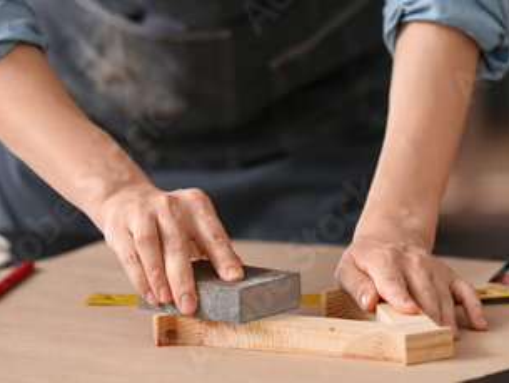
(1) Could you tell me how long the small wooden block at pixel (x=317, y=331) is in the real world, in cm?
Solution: 21.4 cm
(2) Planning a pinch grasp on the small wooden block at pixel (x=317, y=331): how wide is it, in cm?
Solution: 4.4 cm
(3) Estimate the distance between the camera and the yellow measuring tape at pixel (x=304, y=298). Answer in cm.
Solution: 113.6 cm
